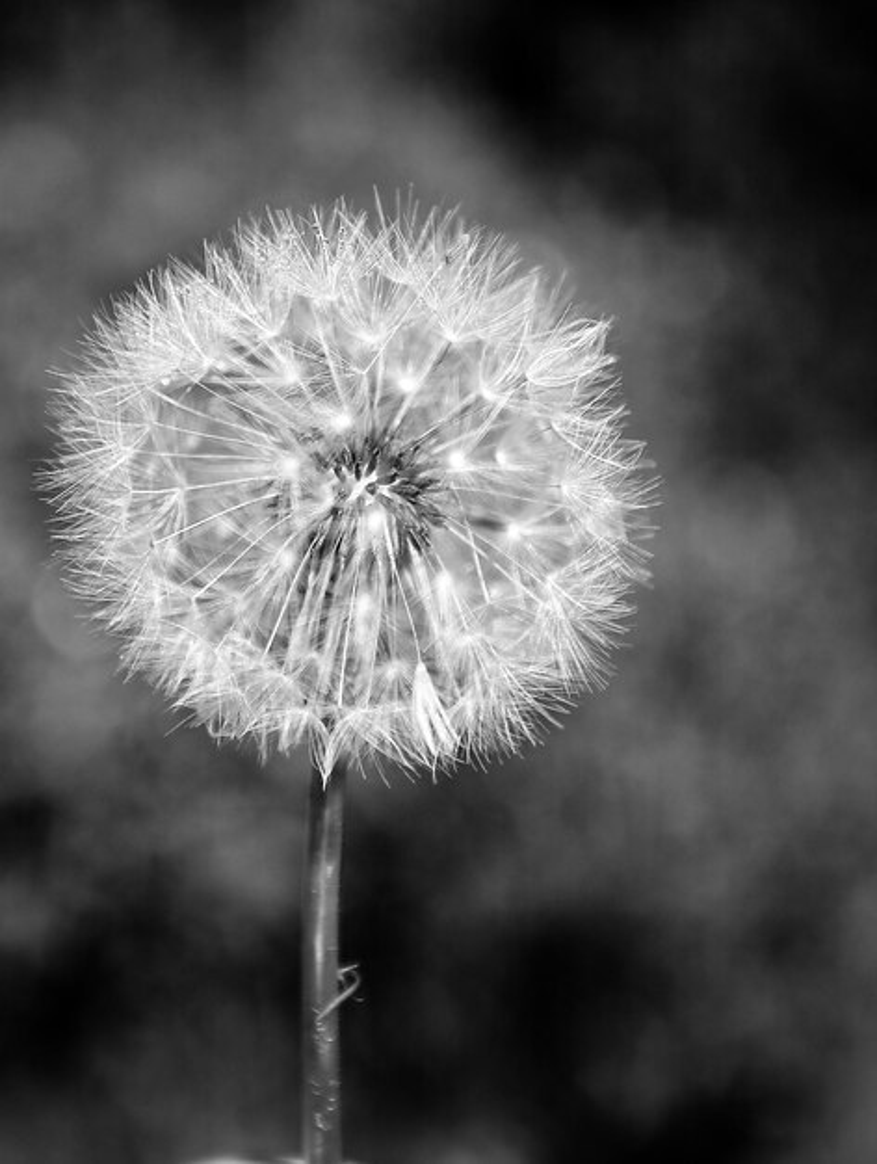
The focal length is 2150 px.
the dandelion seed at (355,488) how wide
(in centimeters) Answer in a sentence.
The real-world width of the dandelion seed at (355,488) is close to 4.3 cm.
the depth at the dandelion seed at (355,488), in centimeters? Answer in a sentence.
Seen from the camera, the dandelion seed at (355,488) lies at a depth of 14.8 cm.
